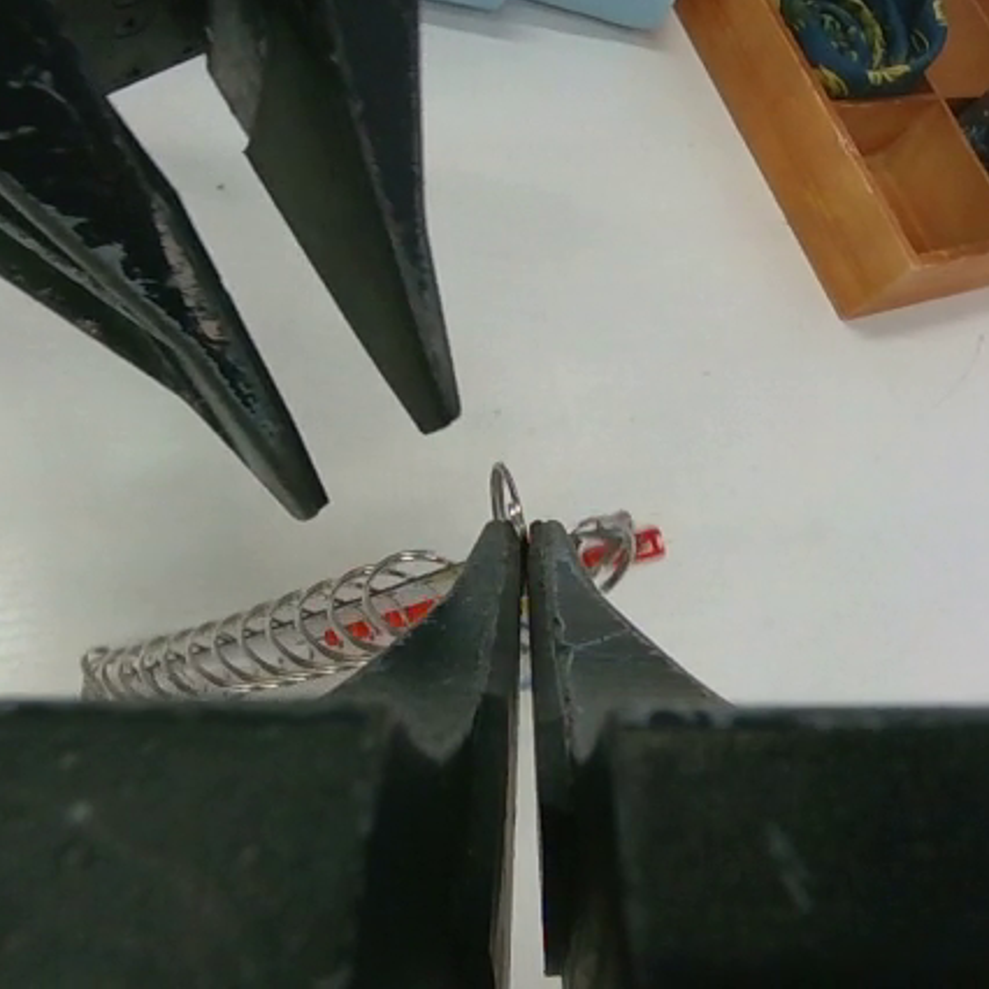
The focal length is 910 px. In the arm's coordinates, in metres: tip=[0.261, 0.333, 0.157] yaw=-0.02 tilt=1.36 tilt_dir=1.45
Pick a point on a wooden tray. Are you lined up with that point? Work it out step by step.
Wooden tray: pixel (892, 154)
Going straight down, the gripper lands at: (325, 686)
Error right in the image ≈ 0.263 m
Error up in the image ≈ 0.287 m
Image right, in the arm's axes = (cos(yaw), sin(yaw)) = (cos(-0.02), sin(-0.02)) = (1.000, -0.020)
Image up, in the arm's axes = (-sin(yaw), cos(yaw)) = (0.020, 1.000)
Move = error right × image right + error up × image up = 0.263 × (1.000, -0.020) + 0.287 × (0.020, 1.000) = (0.269, 0.282) m
Goal = tip + move = (0.261, 0.333) + (0.269, 0.282) = (0.530, 0.615) m
Distance to move = √(0.269² + 0.282²) = 0.390 m
Lined up (within 0.02 m)? 0.390 ≥ 0.02, so no
